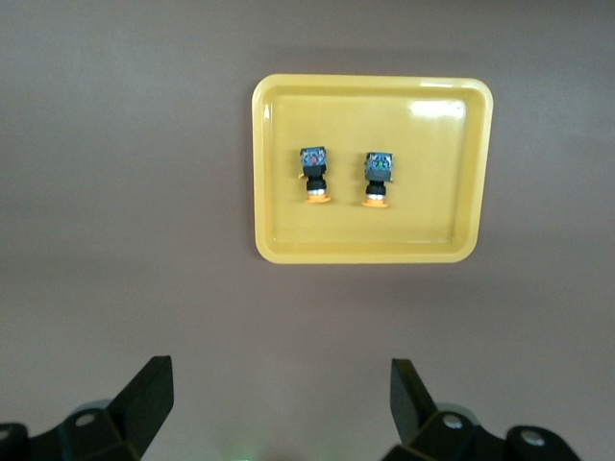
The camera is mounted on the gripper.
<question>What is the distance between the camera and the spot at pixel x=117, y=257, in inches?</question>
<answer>around 22.3 inches</answer>
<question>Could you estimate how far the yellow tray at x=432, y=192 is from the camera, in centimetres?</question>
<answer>around 56.8 centimetres</answer>
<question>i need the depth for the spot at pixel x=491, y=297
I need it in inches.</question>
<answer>around 24.0 inches</answer>
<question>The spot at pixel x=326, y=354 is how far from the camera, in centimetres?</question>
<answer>around 62.0 centimetres</answer>
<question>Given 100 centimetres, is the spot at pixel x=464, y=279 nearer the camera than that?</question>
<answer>yes</answer>
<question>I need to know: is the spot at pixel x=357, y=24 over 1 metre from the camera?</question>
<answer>no</answer>
